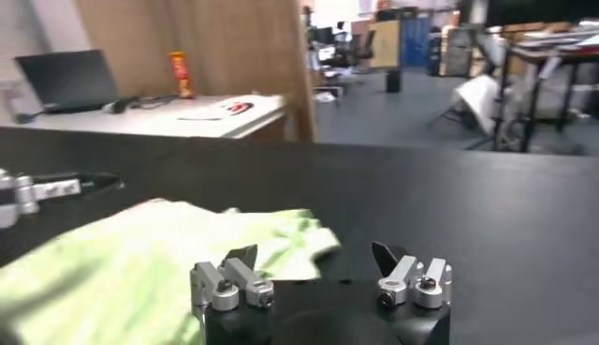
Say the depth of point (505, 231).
0.327 meters

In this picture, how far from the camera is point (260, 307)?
0.147 meters

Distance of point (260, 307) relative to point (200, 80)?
1.650 meters

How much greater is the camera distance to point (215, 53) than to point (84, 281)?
1.257 meters

